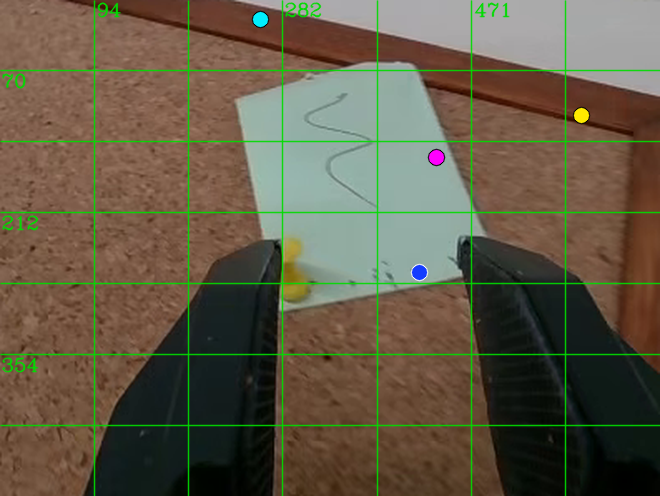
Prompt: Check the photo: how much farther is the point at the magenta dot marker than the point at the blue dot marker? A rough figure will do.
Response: 2 cm

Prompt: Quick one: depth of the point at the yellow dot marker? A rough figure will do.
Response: 18 cm

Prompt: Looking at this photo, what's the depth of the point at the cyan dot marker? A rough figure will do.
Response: 20 cm

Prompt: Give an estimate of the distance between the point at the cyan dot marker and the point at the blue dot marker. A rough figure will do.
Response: 11 cm

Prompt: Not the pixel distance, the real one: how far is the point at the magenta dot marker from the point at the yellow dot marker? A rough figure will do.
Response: 5 cm

